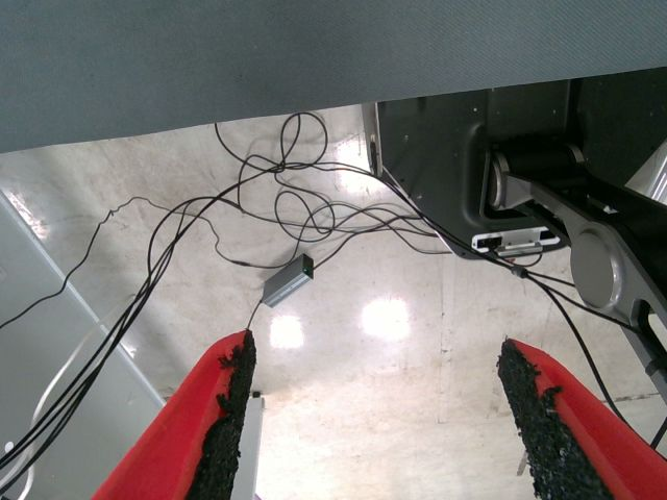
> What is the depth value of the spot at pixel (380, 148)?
84 centimeters
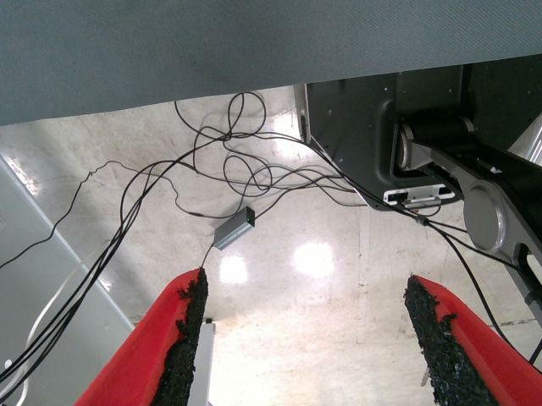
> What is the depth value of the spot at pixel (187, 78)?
18 centimeters
